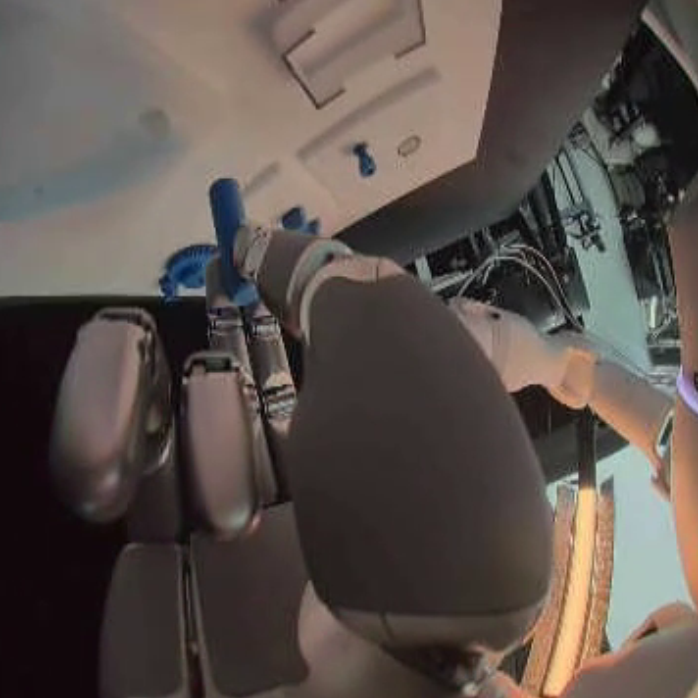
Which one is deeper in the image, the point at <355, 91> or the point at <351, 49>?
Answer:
The point at <355, 91> is deeper.
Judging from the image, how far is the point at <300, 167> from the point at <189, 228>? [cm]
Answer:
Around 10.5 centimeters, point to point.
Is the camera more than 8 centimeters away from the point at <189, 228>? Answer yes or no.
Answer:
yes
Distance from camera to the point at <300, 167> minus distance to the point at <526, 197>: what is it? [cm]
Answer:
My estimate is -31.5 centimeters.
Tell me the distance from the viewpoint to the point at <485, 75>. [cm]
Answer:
Depth: 15.4 centimeters.
